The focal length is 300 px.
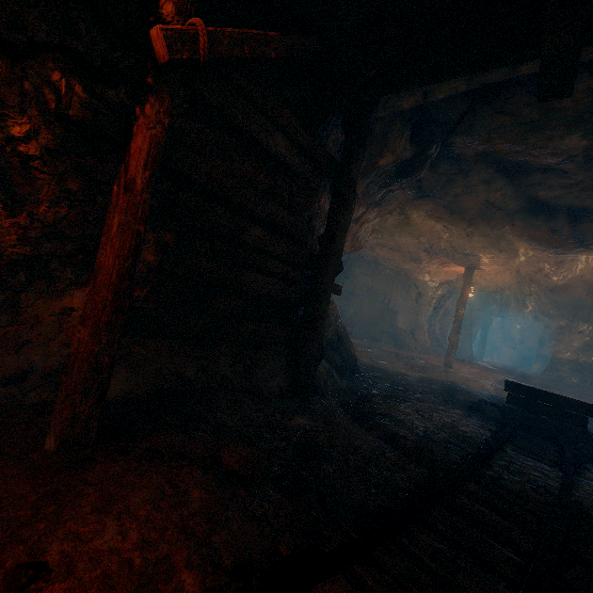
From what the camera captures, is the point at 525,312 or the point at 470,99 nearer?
the point at 470,99

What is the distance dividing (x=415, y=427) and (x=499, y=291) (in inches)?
668

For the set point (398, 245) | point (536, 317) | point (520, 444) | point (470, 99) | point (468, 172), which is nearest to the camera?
point (520, 444)

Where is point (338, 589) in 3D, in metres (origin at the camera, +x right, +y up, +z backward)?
(0.20, -1.39, -1.42)

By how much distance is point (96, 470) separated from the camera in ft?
5.88

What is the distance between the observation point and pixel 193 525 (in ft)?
5.24

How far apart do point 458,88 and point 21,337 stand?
5522mm

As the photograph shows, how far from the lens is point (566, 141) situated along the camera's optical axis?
489 centimetres

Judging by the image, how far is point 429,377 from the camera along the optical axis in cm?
915

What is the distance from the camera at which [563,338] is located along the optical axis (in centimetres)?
1956

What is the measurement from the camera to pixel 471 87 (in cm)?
387

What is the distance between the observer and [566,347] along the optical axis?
63.2 feet

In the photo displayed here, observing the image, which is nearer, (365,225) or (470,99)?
(470,99)

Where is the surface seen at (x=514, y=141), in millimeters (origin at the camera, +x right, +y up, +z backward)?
(3732, 2651, -5163)

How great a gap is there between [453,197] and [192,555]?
8.59m

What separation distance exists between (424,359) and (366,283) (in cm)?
767

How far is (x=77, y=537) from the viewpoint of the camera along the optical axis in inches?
53.0

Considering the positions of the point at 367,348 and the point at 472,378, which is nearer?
the point at 472,378

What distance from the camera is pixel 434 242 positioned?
10778 mm

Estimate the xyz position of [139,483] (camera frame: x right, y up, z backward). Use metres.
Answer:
(-0.89, -1.07, -1.72)

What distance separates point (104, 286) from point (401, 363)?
35.4ft

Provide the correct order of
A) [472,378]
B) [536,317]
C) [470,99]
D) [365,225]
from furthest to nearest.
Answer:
[536,317] > [472,378] > [365,225] > [470,99]

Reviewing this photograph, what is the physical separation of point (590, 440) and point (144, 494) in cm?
672
